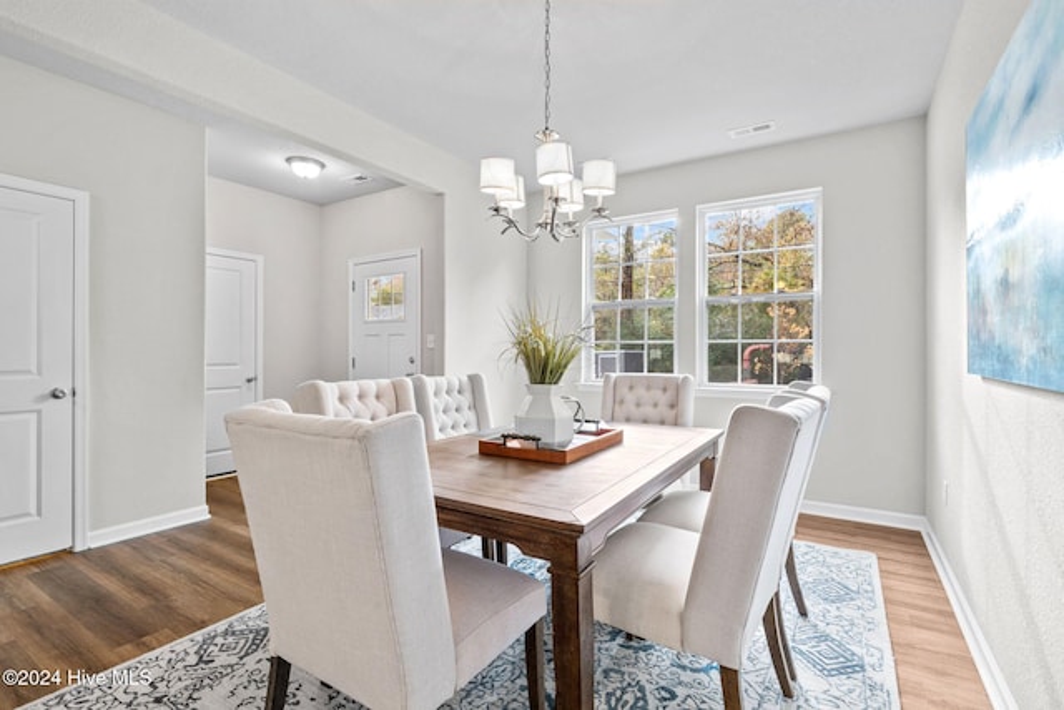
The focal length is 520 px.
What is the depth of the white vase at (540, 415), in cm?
205.3
